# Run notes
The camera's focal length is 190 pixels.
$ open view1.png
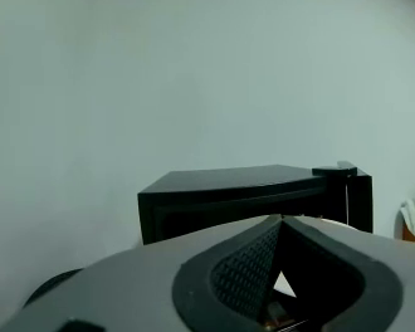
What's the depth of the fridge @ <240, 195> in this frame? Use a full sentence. Measured from the camera, the fridge @ <240, 195> is 0.313 m away.
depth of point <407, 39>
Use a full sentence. Judging by eye, point <407, 39> is 0.644 m from the camera.
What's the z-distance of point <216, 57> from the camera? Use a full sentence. Point <216, 57> lies at roughly 0.799 m from the camera.
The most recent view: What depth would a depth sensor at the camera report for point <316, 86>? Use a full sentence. Point <316, 86> sits 0.770 m from the camera.
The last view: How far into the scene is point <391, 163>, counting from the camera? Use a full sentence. Point <391, 163> sits 0.778 m from the camera.
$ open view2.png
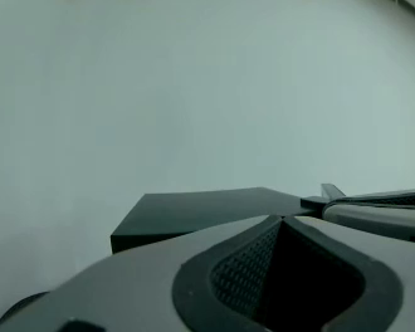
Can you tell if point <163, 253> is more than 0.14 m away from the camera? no
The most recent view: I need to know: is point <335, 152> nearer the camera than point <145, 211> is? no
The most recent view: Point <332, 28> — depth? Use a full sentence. Looking through the camera, point <332, 28> is about 0.791 m away.
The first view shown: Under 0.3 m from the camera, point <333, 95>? no
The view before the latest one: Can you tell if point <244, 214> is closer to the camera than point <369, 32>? yes
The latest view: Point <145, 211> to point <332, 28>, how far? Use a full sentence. Between point <145, 211> and point <332, 28>, the distance is 1.324 m.
